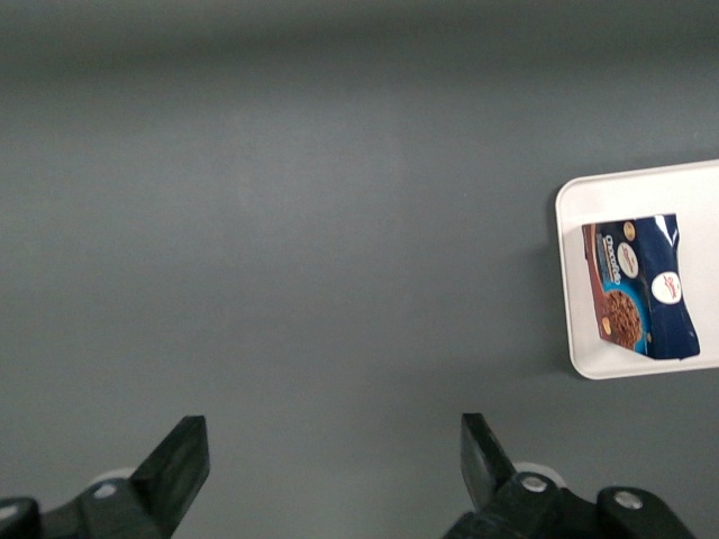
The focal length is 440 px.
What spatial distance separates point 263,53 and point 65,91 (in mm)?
257

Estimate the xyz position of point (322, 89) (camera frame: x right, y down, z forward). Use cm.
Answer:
(-5.0, -23.2, 54.2)

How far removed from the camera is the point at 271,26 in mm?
536

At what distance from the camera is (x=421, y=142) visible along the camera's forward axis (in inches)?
21.48

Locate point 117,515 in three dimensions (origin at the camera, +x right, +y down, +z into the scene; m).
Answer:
(-0.053, 0.052, 0.093)

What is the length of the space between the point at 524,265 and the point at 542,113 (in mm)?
190

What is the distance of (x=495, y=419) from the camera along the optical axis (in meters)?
0.575

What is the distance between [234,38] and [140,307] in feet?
1.192

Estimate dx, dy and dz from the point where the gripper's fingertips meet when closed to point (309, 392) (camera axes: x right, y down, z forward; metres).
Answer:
(-0.059, 0.103, 0.416)

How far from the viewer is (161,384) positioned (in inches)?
22.98

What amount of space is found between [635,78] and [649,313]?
30.7 centimetres

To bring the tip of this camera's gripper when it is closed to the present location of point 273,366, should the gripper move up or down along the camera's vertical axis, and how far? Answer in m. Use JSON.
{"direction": "down", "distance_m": 0.068}

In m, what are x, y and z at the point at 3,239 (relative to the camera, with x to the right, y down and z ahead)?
(-0.470, -0.047, 0.568)

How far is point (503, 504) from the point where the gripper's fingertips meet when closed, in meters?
0.080

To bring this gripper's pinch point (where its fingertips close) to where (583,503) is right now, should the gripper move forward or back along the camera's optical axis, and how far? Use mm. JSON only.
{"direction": "back", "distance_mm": 60}

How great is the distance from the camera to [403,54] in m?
0.535

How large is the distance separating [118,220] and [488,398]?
0.535m

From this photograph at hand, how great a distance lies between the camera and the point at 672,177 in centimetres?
53.4

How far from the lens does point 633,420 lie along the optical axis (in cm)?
56.3

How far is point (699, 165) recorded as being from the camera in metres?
0.533

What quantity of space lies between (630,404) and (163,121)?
0.702 m

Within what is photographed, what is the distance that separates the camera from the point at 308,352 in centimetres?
57.3
